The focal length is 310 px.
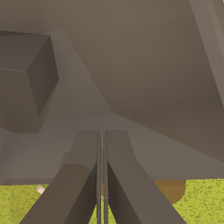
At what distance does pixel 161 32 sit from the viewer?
0.476 feet

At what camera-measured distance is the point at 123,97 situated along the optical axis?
7.21 inches

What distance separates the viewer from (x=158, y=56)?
0.16 meters

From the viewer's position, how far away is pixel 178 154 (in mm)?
151

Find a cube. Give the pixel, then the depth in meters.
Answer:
[15, 71], 0.143 meters

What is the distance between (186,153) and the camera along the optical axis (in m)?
0.15

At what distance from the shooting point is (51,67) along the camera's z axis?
0.557 feet

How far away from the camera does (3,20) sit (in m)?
0.16

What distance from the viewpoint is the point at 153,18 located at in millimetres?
141
